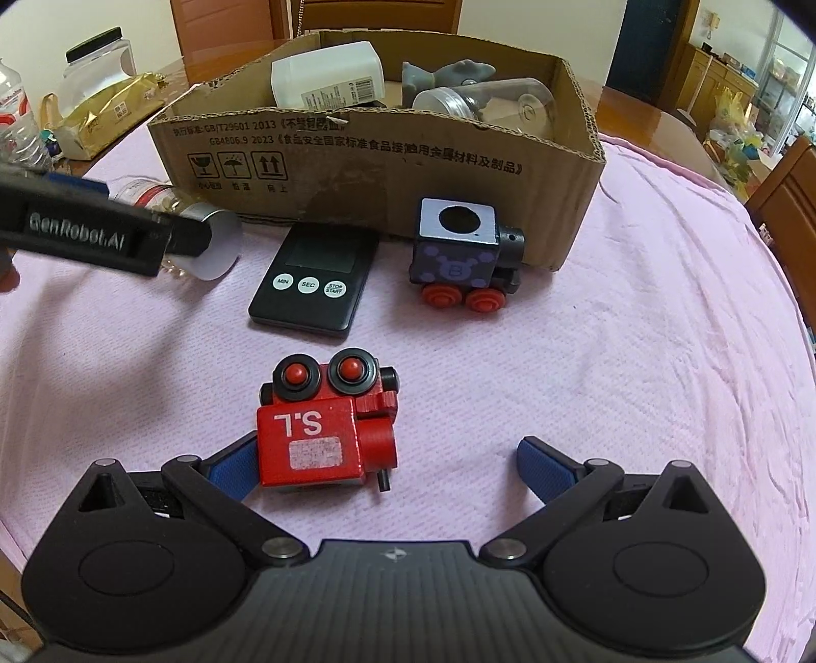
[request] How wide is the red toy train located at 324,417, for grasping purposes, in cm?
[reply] 4.9
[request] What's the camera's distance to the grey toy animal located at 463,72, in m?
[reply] 0.226
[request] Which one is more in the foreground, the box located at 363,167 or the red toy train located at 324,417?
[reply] red toy train
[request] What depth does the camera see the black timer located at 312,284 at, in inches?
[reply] 7.2
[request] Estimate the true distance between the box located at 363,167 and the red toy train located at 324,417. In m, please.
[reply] 0.119
